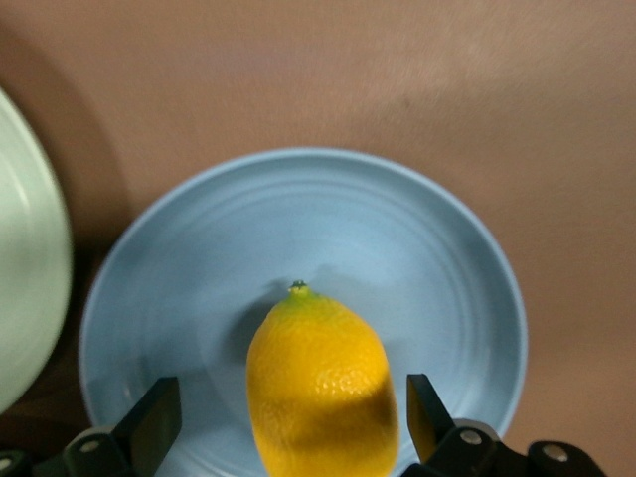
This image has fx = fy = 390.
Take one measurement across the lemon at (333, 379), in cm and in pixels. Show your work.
True size ≈ 5.4 cm
Edges: (246, 379), (390, 379)
Size in the image = 390 - 246 = 144 px
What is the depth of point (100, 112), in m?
0.166
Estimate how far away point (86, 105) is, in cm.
16.5
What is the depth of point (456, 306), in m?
0.180
